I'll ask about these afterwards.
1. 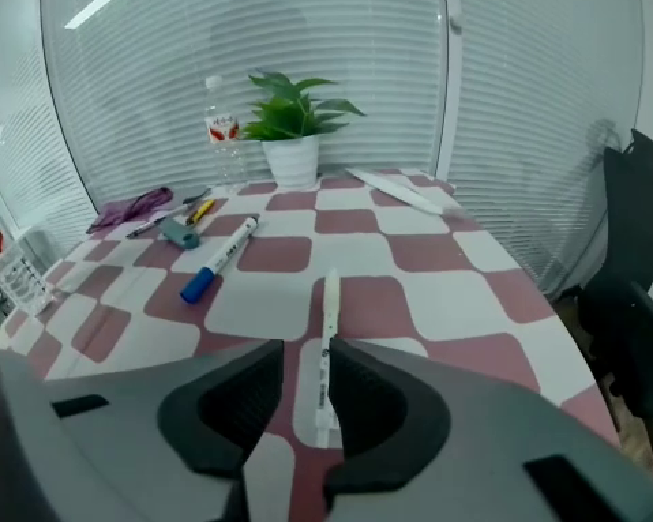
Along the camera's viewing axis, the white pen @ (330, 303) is 169 millimetres out.
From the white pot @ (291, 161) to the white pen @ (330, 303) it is 263 millimetres.
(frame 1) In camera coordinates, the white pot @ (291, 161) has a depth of 321 millimetres.
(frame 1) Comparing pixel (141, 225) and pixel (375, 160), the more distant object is pixel (375, 160).
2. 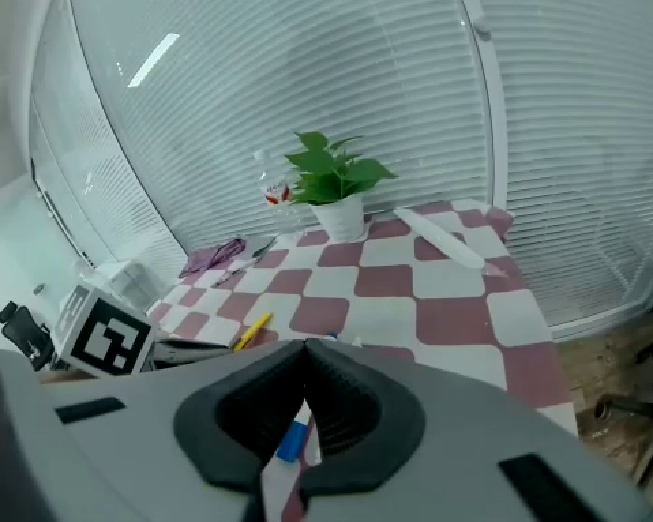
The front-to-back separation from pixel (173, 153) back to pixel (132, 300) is 822 millimetres.
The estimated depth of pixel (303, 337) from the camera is 275 millimetres.
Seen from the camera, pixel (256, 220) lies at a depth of 617 millimetres.
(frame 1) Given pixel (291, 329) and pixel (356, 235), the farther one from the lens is pixel (356, 235).
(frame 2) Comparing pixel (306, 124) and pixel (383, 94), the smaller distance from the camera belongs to pixel (383, 94).
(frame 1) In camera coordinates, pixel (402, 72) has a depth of 323 millimetres.
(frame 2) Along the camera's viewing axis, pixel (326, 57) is 296 millimetres out.
